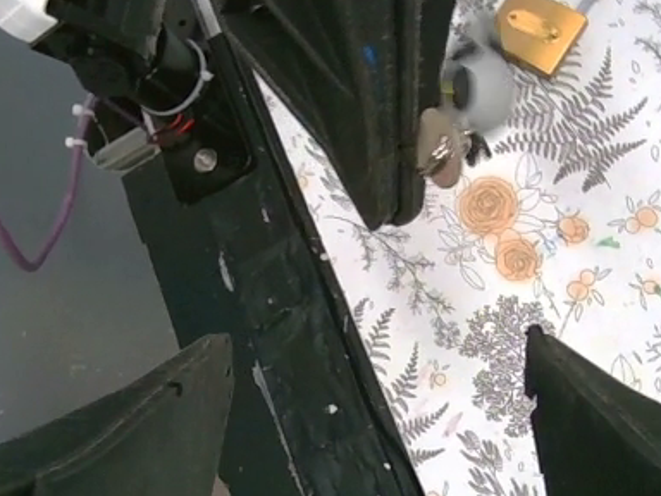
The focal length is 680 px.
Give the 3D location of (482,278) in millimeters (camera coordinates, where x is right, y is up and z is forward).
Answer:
(98, -19, 429)

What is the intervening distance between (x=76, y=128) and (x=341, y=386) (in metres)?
0.331

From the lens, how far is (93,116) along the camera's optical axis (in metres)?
0.592

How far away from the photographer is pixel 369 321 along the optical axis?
0.452 m

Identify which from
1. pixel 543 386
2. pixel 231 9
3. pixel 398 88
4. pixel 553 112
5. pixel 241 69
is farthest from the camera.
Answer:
pixel 241 69

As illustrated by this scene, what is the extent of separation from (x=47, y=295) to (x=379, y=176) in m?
0.463

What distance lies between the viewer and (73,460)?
80 mm

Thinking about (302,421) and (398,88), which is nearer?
(398,88)

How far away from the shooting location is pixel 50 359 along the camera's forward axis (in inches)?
21.86

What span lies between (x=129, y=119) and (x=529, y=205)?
0.334 metres

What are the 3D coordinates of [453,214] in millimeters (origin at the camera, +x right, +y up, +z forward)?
(82, 22, 446)

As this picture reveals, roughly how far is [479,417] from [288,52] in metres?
0.286

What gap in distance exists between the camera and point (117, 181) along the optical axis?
568 mm

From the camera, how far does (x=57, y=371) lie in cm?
55.0

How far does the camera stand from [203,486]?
0.129 meters

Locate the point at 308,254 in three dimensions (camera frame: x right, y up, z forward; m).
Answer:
(-0.015, -0.004, 0.485)

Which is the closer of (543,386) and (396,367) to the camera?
(543,386)

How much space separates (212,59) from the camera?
0.550 metres

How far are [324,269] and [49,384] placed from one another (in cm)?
24.9

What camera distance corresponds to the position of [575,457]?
10.8 centimetres

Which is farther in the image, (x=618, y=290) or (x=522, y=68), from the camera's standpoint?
(x=522, y=68)

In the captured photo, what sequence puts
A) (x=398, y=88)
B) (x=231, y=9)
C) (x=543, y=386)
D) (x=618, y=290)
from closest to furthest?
1. (x=543, y=386)
2. (x=398, y=88)
3. (x=231, y=9)
4. (x=618, y=290)

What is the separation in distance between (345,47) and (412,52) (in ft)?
0.057
